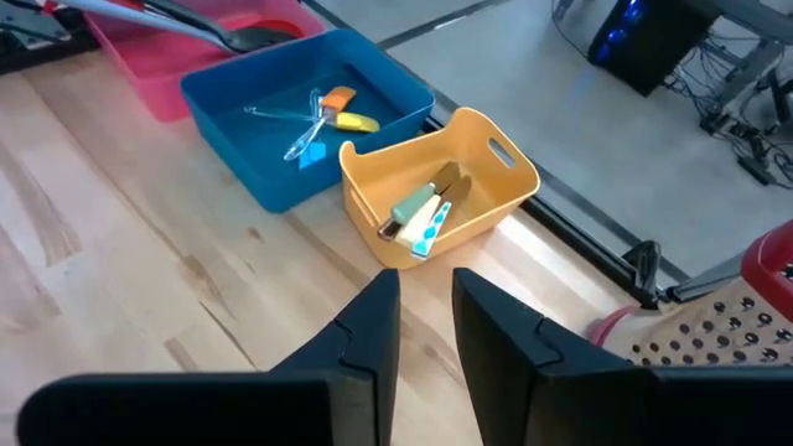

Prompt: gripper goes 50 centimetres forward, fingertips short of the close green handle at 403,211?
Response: No.

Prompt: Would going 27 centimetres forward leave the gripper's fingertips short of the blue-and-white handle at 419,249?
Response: No.

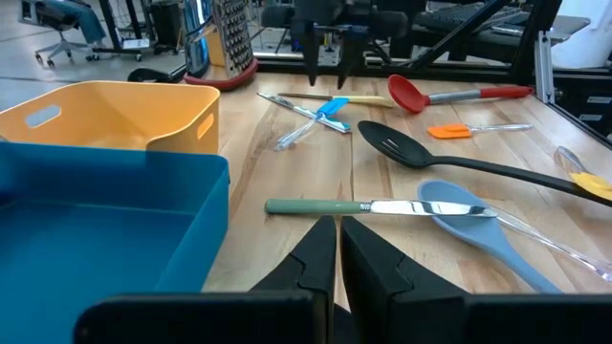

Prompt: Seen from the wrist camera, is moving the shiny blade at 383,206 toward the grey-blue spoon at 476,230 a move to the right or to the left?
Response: right

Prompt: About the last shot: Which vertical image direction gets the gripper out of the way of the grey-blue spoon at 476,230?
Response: up

